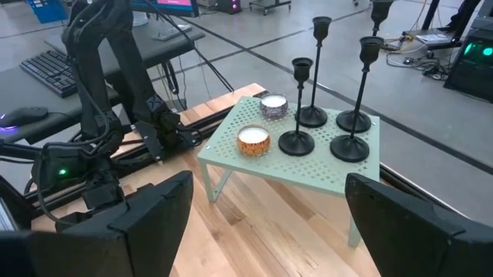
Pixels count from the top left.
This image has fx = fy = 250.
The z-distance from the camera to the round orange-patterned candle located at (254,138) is 46 cm.
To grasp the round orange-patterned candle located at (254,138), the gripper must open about 6 cm.
